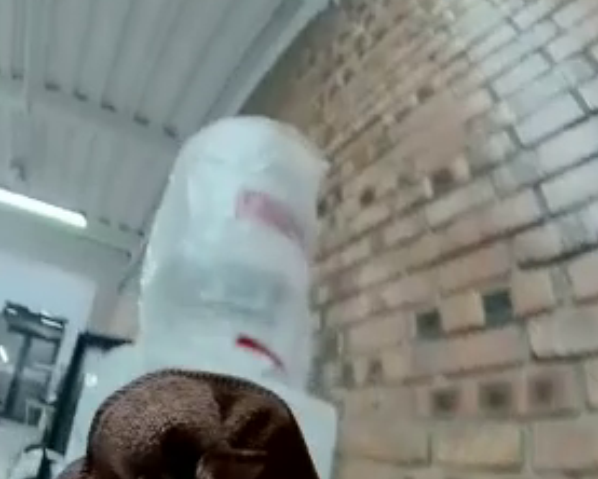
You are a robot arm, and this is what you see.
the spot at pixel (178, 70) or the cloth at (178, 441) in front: The cloth at (178, 441)
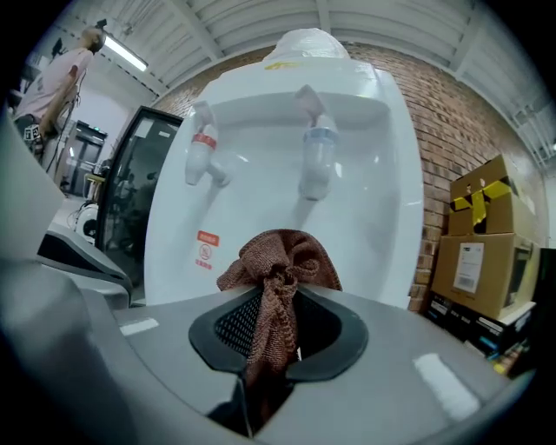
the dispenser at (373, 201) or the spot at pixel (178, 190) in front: The dispenser at (373, 201)
